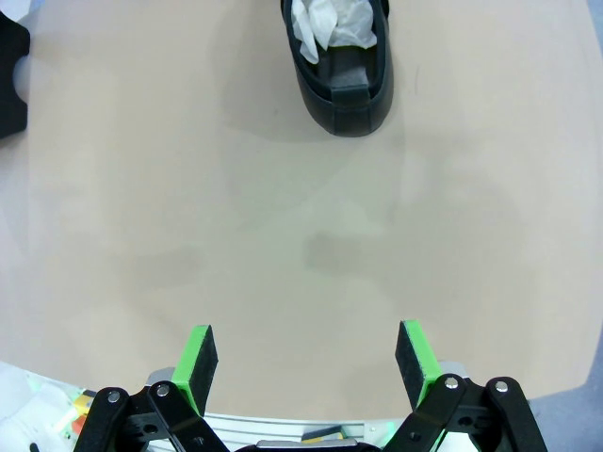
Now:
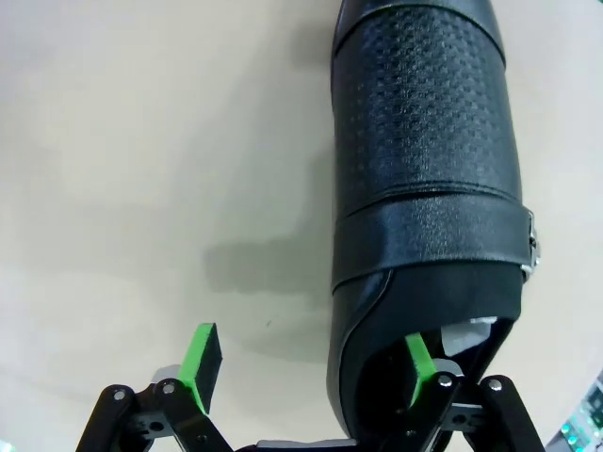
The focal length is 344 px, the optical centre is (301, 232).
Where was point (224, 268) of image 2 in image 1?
[244, 78]
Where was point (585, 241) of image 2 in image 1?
[496, 29]
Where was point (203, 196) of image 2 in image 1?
[229, 42]
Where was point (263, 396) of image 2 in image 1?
[281, 185]
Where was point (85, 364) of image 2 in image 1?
[145, 198]
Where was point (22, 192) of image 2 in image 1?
[121, 75]
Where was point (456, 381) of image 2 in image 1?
on the gripper
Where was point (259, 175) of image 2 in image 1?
[257, 24]
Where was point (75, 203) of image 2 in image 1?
[157, 68]
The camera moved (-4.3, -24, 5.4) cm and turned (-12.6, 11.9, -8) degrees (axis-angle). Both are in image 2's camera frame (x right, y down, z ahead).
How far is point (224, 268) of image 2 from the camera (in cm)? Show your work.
Match in image 1: (244, 78)
Lens distortion: too large to triangulate
Depth: about 19.4 cm
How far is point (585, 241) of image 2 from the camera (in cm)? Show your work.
Match in image 1: (496, 29)
Lens distortion: too large to triangulate
Depth: about 19.5 cm
